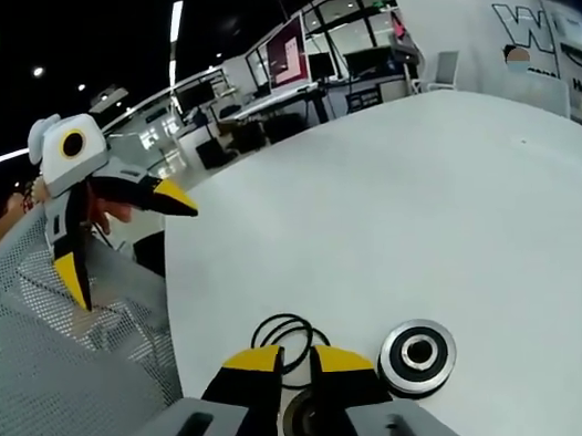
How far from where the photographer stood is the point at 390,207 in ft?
0.735

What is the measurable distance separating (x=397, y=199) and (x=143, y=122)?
5.720 metres

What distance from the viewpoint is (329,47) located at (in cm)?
321.6

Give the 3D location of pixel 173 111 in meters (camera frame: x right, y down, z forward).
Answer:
(-2.641, -2.422, 4.398)

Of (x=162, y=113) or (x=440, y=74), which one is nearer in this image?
(x=440, y=74)

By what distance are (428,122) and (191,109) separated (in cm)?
360.5

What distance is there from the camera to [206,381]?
0.418 feet

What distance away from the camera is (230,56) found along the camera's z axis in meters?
4.366

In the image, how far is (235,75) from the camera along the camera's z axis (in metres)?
4.578

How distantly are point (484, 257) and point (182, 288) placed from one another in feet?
0.929

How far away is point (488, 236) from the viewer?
0.148m

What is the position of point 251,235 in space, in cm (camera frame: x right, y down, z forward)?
(-4.4, 1.9, 26.2)

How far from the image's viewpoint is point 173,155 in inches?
165.48

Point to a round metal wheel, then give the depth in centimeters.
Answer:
(298, 428), 7.7 centimeters

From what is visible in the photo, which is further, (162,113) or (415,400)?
(162,113)

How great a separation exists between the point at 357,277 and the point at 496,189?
0.646 ft

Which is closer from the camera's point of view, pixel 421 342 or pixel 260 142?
pixel 421 342

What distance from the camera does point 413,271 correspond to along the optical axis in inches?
6.03
